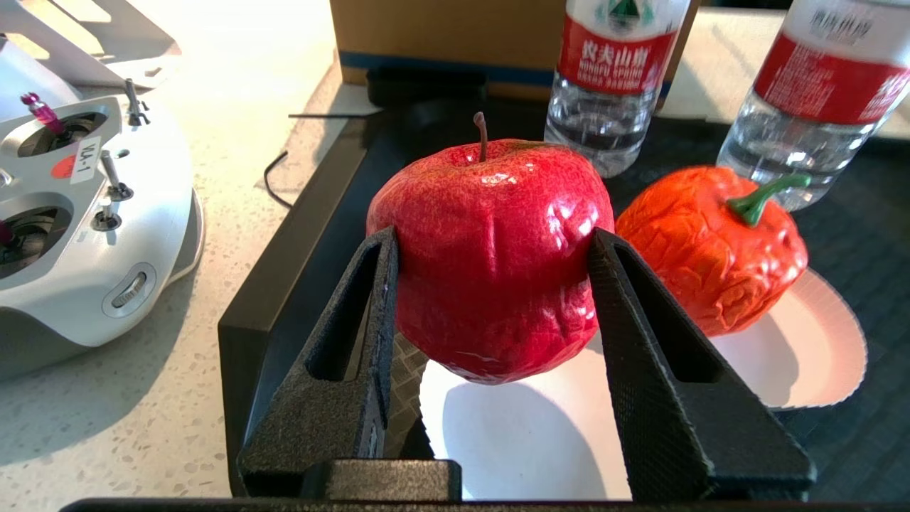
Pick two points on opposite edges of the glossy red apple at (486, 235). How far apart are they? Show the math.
Physical size ~ 6.4 cm
Opposite edges: (428, 156), (574, 355)
Size in pixels = sqrt((574 - 428)**2 + (355 - 156)**2) = 247 px
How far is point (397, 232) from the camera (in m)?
0.11
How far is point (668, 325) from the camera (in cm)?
8.2
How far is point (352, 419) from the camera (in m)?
0.06
